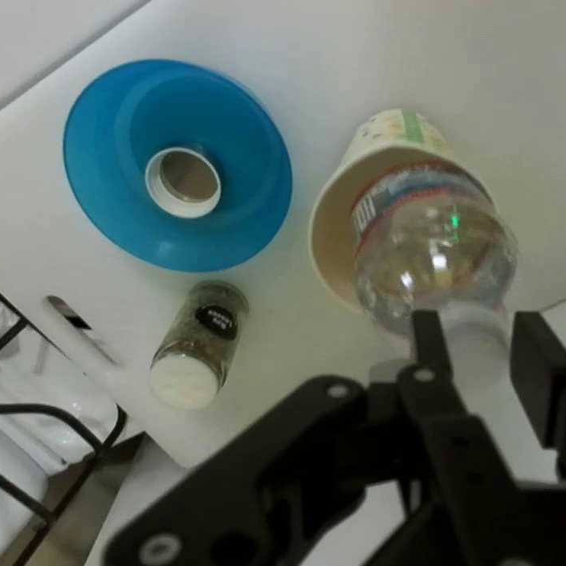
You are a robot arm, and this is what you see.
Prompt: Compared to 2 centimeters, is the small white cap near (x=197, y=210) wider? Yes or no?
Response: Yes.

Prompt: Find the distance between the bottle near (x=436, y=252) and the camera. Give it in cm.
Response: 20.3 centimeters or so.

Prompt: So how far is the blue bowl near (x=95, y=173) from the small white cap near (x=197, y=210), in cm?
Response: roughly 6.0 centimeters

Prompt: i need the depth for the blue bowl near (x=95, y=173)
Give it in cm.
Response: It's about 32.9 centimeters away.

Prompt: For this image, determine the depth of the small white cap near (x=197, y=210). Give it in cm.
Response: It's 36.2 centimeters away.

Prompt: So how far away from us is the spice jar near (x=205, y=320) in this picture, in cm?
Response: Somewhere near 36.1 centimeters.

